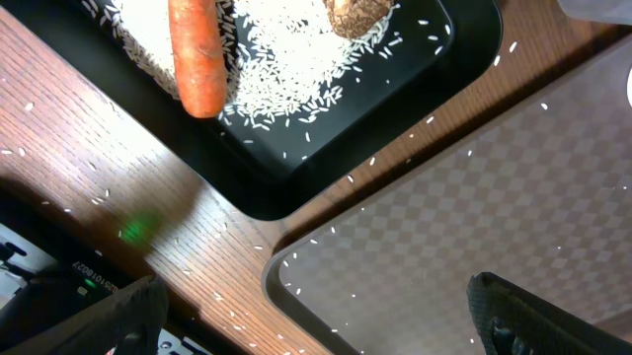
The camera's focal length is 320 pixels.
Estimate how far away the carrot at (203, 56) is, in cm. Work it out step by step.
Actual size ≈ 2.7 cm
Opposite edges: (174, 60), (222, 55)
Size in the image = √((222 - 174)² + (60 - 55)²) = 48 px
Distance = focal length × actual size / size in the image = 320 × 2.7 / 48 = 18.0 cm
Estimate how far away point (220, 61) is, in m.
0.185
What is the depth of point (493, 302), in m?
0.084
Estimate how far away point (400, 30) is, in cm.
19.7
